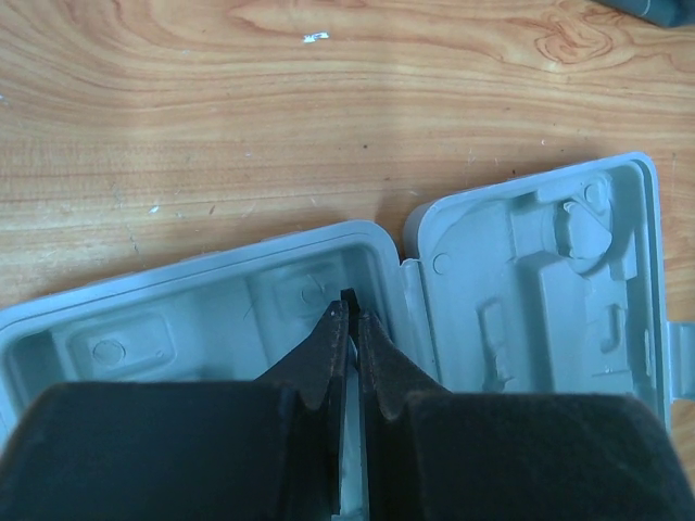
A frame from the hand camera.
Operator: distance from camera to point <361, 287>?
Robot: Looks like 14.0cm.
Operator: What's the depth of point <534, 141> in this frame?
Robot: About 17.3cm from the camera.
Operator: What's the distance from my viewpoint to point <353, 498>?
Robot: Around 13.6cm.
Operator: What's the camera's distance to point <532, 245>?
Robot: Estimated at 16.2cm.
